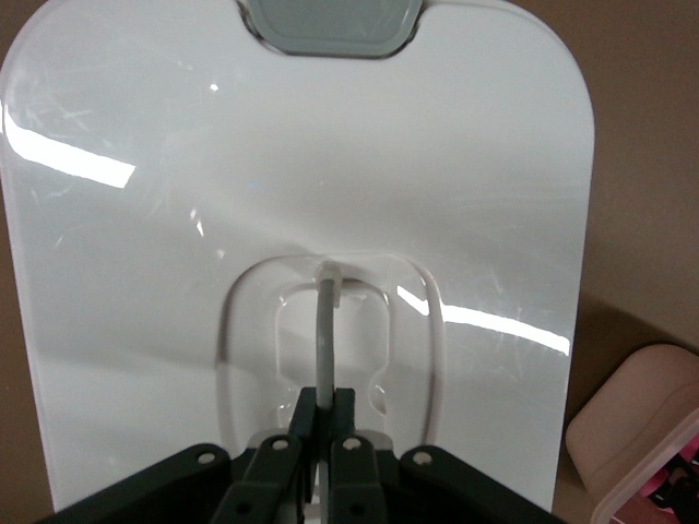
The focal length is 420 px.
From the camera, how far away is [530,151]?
0.582ft

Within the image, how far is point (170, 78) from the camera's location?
15.4 cm

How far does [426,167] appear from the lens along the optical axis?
171 mm

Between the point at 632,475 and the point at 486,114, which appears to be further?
the point at 632,475

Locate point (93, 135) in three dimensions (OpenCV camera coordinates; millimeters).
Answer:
(-94, -47, 151)

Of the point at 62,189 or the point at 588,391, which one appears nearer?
the point at 62,189

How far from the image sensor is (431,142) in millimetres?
170

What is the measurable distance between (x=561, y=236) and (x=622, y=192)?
34.6 cm

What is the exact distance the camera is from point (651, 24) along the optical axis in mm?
403

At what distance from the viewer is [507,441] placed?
204 millimetres

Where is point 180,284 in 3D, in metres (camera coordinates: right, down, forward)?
(-0.068, 0.007, 0.167)

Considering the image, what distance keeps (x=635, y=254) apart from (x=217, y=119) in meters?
0.50

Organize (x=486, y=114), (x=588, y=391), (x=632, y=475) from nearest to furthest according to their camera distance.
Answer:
1. (x=486, y=114)
2. (x=632, y=475)
3. (x=588, y=391)

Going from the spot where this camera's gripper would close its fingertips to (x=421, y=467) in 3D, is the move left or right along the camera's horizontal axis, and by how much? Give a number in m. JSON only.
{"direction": "right", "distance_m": 0.027}

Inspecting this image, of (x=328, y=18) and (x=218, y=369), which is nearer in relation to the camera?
(x=328, y=18)

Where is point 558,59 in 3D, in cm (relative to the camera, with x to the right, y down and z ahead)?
(8.3, -8.4, 17.0)

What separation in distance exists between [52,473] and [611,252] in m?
0.53

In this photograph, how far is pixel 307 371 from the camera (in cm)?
18.1

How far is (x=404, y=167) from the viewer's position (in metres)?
0.17

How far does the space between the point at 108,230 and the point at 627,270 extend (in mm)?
529

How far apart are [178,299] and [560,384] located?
0.587ft

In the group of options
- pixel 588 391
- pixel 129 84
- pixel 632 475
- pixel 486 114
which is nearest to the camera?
pixel 129 84

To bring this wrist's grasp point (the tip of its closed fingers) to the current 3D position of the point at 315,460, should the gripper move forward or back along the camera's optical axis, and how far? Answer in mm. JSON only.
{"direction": "back", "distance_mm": 29}

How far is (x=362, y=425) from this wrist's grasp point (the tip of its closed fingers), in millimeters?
33

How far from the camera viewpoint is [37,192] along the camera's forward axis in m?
0.15

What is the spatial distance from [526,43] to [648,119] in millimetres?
361

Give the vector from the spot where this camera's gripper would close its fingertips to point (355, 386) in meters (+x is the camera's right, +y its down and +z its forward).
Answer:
(0.011, -0.009, 0.022)
